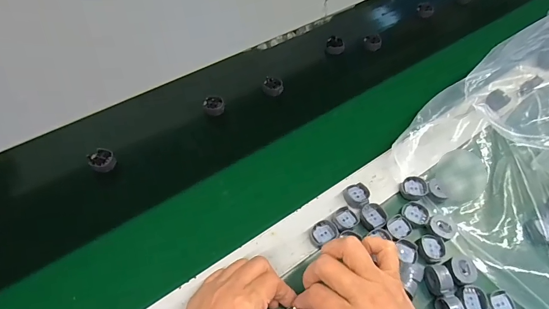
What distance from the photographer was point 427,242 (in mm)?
375

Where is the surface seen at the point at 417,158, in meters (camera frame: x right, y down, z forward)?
(0.179, 0.005, 0.433)

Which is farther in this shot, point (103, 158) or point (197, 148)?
point (197, 148)

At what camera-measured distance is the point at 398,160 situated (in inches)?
16.74

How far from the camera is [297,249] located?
1.198ft

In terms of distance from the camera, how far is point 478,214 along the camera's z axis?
1.300ft

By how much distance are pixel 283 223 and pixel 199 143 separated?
1.303 ft

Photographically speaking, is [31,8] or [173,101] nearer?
[31,8]

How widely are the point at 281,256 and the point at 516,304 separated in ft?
0.789

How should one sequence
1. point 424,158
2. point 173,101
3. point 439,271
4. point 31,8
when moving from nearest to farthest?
point 439,271
point 424,158
point 31,8
point 173,101

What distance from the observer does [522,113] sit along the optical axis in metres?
0.483

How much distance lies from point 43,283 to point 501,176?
538 millimetres

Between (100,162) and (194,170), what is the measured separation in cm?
31.8

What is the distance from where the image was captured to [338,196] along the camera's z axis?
1.318 ft

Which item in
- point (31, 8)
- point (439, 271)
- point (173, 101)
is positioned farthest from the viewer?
point (173, 101)

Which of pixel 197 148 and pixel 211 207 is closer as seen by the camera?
pixel 211 207

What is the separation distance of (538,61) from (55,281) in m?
0.742

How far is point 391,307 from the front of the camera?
266 millimetres

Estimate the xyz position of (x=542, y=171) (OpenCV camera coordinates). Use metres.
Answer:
(0.331, 0.021, 0.427)

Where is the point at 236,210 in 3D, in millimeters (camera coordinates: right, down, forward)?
(-47, 70, 429)

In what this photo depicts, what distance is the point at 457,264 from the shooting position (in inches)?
13.90

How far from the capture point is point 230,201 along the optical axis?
16.62 inches

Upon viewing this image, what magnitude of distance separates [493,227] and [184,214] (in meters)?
0.352
